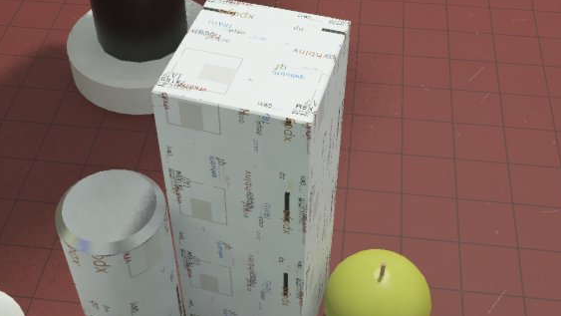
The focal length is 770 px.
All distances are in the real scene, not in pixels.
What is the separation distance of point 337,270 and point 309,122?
16.6 cm

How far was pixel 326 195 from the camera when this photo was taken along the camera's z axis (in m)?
0.400

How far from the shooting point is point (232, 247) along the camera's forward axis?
38.2 centimetres

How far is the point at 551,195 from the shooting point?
550 millimetres

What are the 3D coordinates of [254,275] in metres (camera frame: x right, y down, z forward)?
(-0.013, 0.060, 0.394)

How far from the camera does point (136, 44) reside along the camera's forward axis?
1.906 ft

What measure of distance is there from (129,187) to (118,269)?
0.132ft

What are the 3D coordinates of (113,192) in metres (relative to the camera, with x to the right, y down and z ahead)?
(-0.081, 0.017, 0.374)

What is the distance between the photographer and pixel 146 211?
0.366m

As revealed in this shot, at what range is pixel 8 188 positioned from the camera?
0.552 m

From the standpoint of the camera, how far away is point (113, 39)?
58.3 cm

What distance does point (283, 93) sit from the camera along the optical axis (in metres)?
0.317

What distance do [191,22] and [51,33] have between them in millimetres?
137

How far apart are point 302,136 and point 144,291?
129 millimetres
